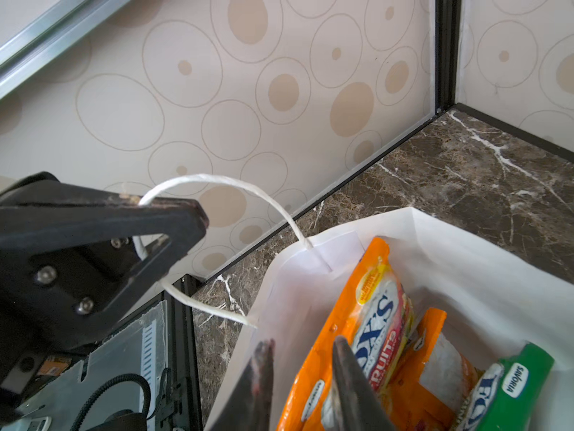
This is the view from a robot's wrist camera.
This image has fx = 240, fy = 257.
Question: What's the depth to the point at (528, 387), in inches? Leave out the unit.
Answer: 6.2

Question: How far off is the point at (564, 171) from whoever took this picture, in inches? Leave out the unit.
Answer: 13.4

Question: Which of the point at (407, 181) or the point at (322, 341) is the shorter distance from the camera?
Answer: point at (322, 341)

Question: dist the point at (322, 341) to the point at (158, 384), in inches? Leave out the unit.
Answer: 18.9

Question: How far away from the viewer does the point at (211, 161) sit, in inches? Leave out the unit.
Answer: 18.0

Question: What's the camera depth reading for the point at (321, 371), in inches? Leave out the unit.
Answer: 5.5

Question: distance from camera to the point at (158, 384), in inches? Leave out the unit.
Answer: 18.7

